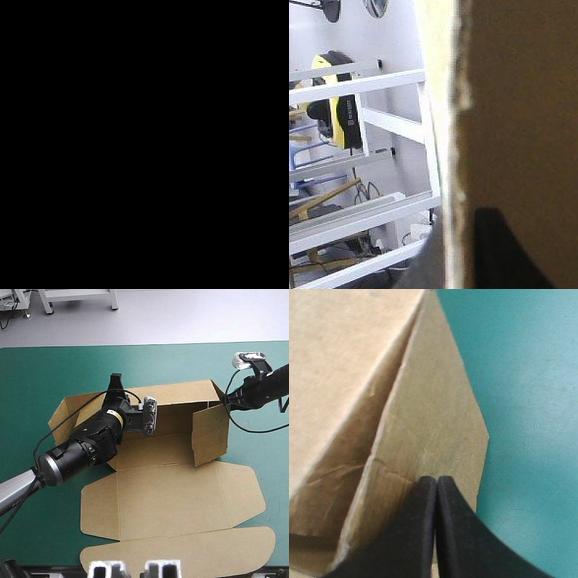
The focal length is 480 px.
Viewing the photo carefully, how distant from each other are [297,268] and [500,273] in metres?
3.398

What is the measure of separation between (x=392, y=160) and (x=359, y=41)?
833mm

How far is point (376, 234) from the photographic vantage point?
3.498 meters

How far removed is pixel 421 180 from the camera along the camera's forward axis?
2852 millimetres

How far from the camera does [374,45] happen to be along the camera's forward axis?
306.4 centimetres

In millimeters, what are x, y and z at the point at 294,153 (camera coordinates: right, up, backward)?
(-1139, -73, -4114)

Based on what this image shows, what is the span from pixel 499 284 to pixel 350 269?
2.215 m

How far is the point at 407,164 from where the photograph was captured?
3.028 m

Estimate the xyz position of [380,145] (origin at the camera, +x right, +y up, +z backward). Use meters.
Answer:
(-0.359, -0.002, -3.372)

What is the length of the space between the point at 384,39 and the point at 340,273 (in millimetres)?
1404

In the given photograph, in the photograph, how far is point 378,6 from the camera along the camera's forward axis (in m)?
2.864

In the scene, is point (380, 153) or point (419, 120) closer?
point (419, 120)

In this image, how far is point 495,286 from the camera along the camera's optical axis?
8.3 centimetres

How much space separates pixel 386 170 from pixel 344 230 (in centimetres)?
124.2

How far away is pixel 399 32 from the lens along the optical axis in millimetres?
2708

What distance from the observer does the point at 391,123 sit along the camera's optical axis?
111.43 inches

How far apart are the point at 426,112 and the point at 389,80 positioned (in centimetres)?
30.2

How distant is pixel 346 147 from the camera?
3682 millimetres

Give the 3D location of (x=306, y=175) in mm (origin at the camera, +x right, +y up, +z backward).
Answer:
(-910, -219, -3594)
